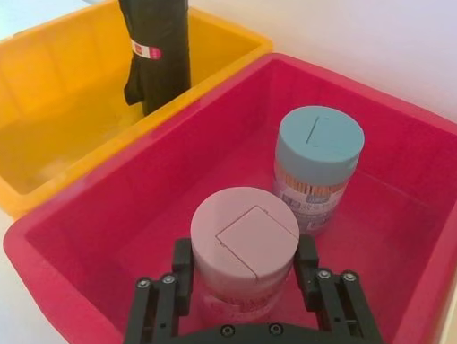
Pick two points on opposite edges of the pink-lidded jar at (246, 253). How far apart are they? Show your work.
Physical size ≈ 4.4 cm
Edges: (194, 257), (294, 251)
Apparent size = √((294 - 194)² + (257 - 251)²) = 100 px
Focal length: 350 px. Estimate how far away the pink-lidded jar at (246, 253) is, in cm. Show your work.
Depth = focal length × physical size / apparent size = 350 × 4.4 / 100 = 15.4 cm
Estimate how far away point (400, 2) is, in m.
0.248
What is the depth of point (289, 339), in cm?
10.8
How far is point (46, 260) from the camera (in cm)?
16.2
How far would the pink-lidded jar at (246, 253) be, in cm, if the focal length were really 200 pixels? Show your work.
Depth = focal length × physical size / apparent size = 200 × 4.4 / 100 = 8.8 cm
